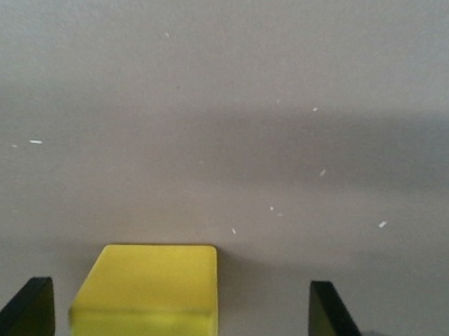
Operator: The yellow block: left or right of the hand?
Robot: left
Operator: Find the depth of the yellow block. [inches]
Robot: 5.6
